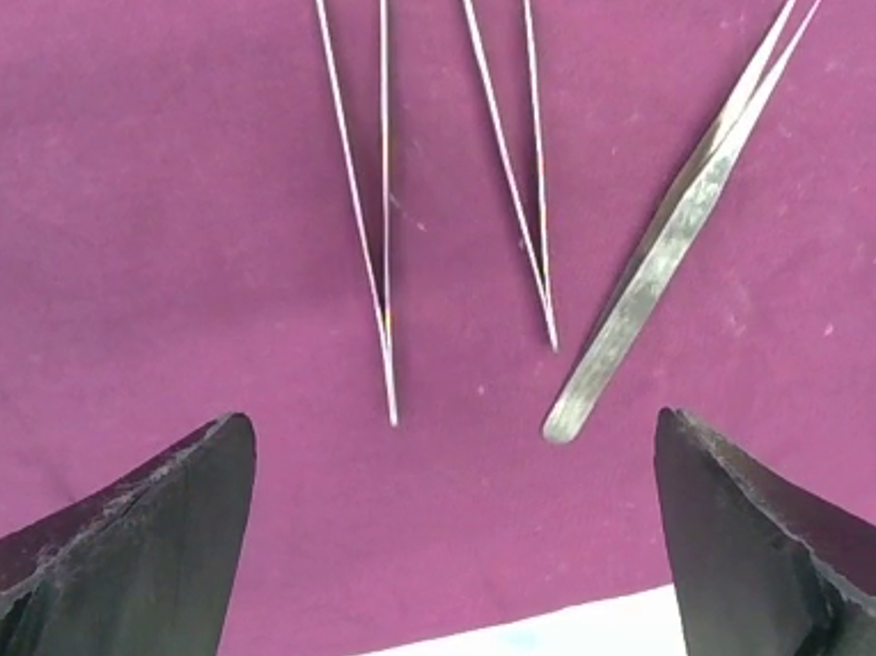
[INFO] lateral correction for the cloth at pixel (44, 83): 9.5 centimetres left
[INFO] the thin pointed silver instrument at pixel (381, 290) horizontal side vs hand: left
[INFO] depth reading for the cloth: 20.1 centimetres
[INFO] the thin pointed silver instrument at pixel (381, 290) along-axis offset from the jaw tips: 6.8 centimetres
